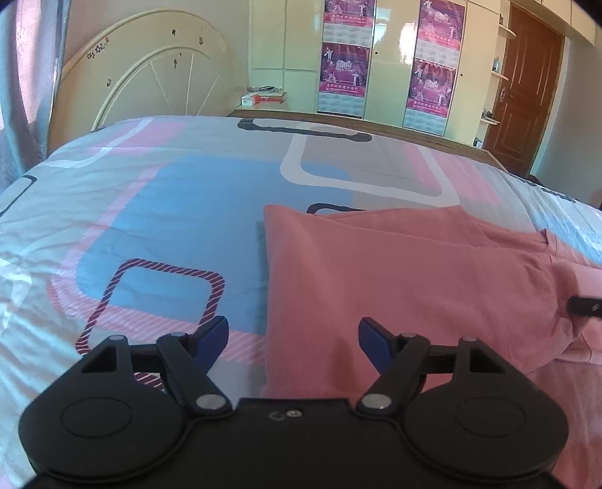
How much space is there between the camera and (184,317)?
191 mm

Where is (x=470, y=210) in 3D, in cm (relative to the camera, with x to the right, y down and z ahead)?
(23.8, -6.1, 32.4)

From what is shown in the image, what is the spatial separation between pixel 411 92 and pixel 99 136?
7.625ft

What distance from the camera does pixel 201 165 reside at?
35.8 centimetres

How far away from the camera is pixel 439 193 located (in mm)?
347

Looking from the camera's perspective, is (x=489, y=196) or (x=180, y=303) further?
(x=489, y=196)

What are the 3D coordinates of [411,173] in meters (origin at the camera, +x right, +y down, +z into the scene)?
(0.174, -0.123, 0.381)

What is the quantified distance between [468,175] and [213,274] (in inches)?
17.19

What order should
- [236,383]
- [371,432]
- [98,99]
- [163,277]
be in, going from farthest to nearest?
[98,99]
[163,277]
[236,383]
[371,432]

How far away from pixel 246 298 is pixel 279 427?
0.159 metres

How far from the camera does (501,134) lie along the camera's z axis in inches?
90.09

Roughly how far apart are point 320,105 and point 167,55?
5.014 feet

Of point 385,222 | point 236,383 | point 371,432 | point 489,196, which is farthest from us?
point 489,196

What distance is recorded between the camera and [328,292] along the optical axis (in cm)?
19.0

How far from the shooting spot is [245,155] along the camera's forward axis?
0.384m

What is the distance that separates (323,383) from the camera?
145mm

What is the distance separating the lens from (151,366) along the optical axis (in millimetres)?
84

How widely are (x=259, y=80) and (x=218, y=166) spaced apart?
7.281 ft

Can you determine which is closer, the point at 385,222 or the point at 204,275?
the point at 204,275

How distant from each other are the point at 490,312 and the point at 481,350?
15.9 centimetres

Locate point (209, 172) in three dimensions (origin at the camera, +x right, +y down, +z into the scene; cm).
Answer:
(-11.3, -10.9, 34.5)

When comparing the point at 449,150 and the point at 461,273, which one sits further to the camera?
the point at 449,150

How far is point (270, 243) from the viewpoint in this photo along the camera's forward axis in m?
0.231
